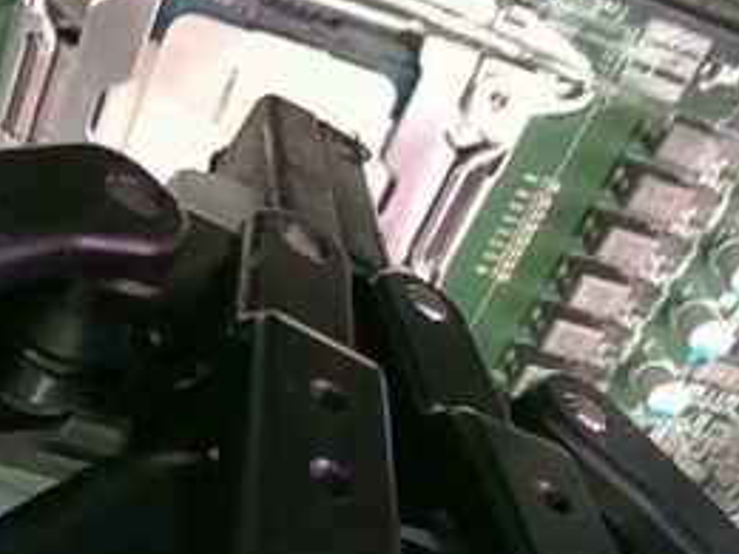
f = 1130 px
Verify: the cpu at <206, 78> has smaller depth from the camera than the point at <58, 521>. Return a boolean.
False
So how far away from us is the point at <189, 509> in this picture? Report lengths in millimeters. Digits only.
83
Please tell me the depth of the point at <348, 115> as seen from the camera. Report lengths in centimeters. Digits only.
18.9
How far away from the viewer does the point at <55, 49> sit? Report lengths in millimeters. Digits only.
174
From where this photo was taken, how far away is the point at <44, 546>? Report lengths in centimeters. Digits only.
7.3
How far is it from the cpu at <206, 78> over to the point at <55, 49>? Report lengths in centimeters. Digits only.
2.5
